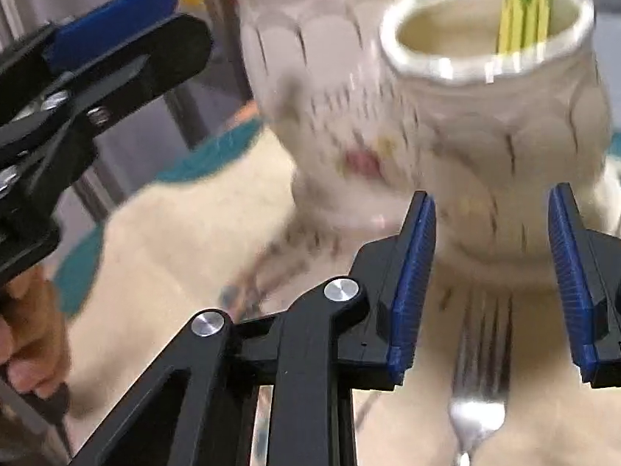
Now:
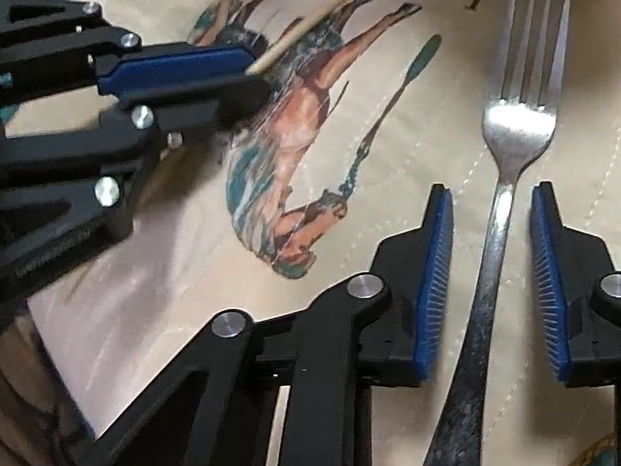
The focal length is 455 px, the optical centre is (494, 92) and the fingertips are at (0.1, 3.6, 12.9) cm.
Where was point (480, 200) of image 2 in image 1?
[445, 461]
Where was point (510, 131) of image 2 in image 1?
[468, 418]
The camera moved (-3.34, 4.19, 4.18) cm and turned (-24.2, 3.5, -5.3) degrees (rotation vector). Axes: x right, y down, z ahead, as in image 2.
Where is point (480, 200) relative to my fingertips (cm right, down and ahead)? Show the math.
Match in image 1: (445, 461)
Lens distortion: too large to triangulate
Depth ≈ 12.9 cm
Right of the camera = (x − centre x) × depth / focal length = (480 − 494) × 12.9 / 455 = -0.4 cm
Down from the camera = (y − centre y) × depth / focal length = (200 − 92) × 12.9 / 455 = 3.1 cm
Offset = (right, down, depth) − fingertips = (-0.4, 3.1, 12.9) − (0.1, 3.6, 12.9) = (-0.5, -0.5, 0.0) cm
Is that point where the fingertips would close? yes
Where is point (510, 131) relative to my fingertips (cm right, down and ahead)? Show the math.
Match in image 1: (468, 418)
Lens distortion: too large to triangulate
Depth ≈ 14.1 cm
Right of the camera = (x − centre x) × depth / focal length = (510 − 494) × 14.1 / 455 = 0.5 cm
Down from the camera = (y − centre y) × depth / focal length = (131 − 92) × 14.1 / 455 = 1.2 cm
Offset = (right, down, depth) − fingertips = (0.5, 1.2, 14.1) − (0.1, 3.6, 12.9) = (0.4, -2.4, 1.2) cm
Is that point where the fingertips would close? no
